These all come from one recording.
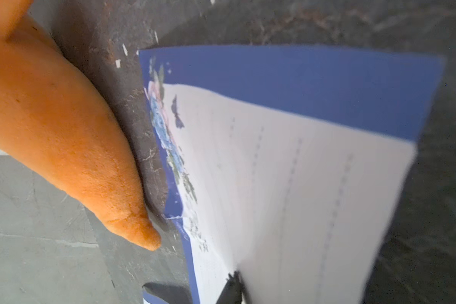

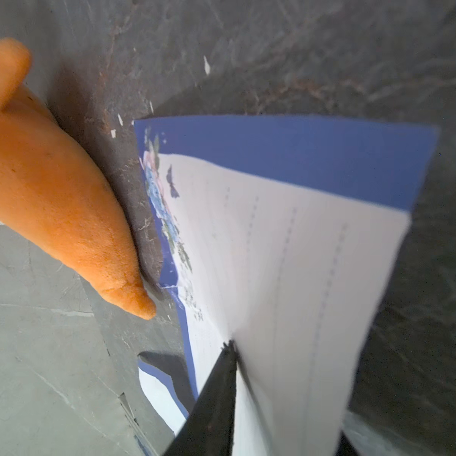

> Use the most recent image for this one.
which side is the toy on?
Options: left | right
left
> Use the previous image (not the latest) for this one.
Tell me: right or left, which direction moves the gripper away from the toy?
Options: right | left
right
